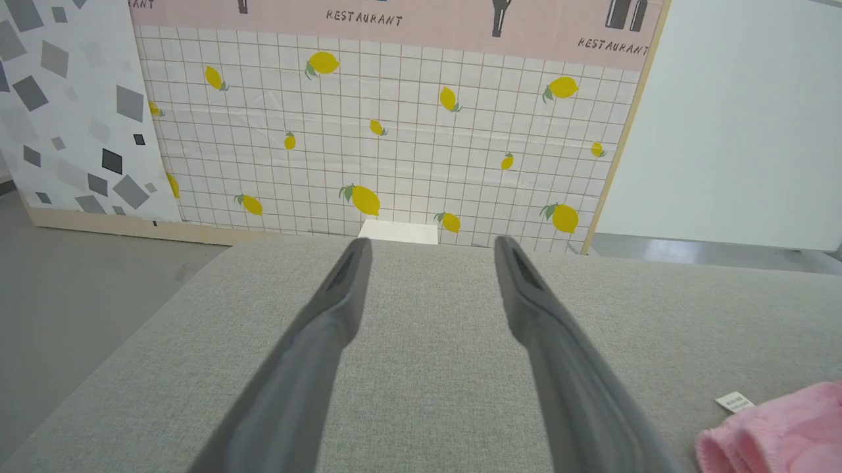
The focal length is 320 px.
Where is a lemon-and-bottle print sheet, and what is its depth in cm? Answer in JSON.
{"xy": [398, 110], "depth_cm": 82.3}
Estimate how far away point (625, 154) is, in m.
1.02
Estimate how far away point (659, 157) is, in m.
1.02
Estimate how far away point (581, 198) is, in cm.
91.6
